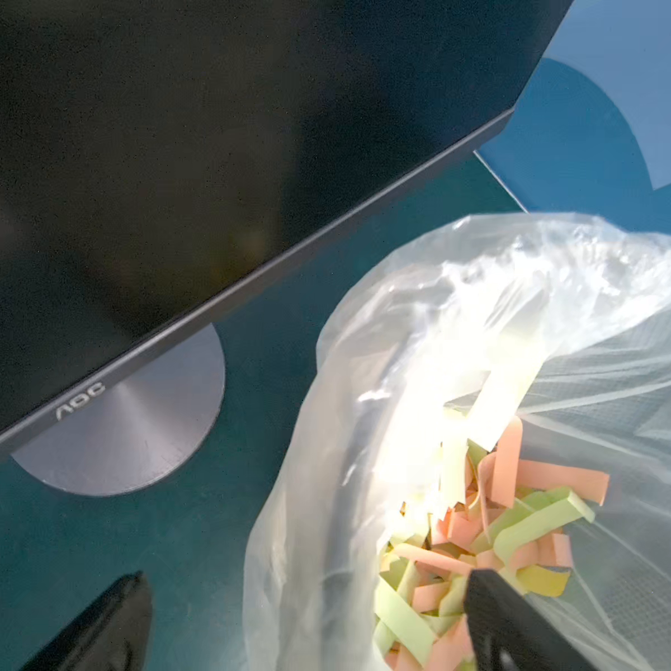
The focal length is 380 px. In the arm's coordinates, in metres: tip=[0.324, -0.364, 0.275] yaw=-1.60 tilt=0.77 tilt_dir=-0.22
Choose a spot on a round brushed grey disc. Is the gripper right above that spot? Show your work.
Round brushed grey disc: at (133, 436)
Going straight down, the gripper lands at: (260, 501)
Error right in the image: about -0.113 m
Error up in the image: about 0.053 m
Image right, in the arm's axes = (cos(yaw), sin(yaw)) = (cos(-1.60), sin(-1.60)) = (-0.029, -1.000)
Image up, in the arm's axes = (-sin(yaw), cos(yaw)) = (1.000, -0.029)
Move = error right * image right + error up * image up = -0.113 * (-0.029, -1.000) + 0.053 * (1.000, -0.029) = (0.056, 0.111) m
New position = tip + move = (0.324, -0.364) + (0.056, 0.111) = (0.380, -0.253) m
Length of the move = sqrt(0.056^2 + 0.111^2) = 0.124 m
Lined up (within 0.02 m)? 0.124 >= 0.02, so no
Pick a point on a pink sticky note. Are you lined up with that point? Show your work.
Pink sticky note: at (505, 464)
Going straight down, the gripper lands at: (260, 501)
Error right in the image: about 0.172 m
Error up in the image: about 0.028 m
Image right, in the arm's axes = (cos(yaw), sin(yaw)) = (cos(-1.60), sin(-1.60)) = (-0.029, -1.000)
Image up, in the arm's axes = (-sin(yaw), cos(yaw)) = (1.000, -0.029)
Move = error right * image right + error up * image up = 0.172 * (-0.029, -1.000) + 0.028 * (1.000, -0.029) = (0.023, -0.173) m
New position = tip + move = (0.324, -0.364) + (0.023, -0.173) = (0.347, -0.537) m
Length of the move = sqrt(0.023^2 + (-0.173)^2) = 0.175 m
Lined up (within 0.02 m)? 0.175 >= 0.02, so no
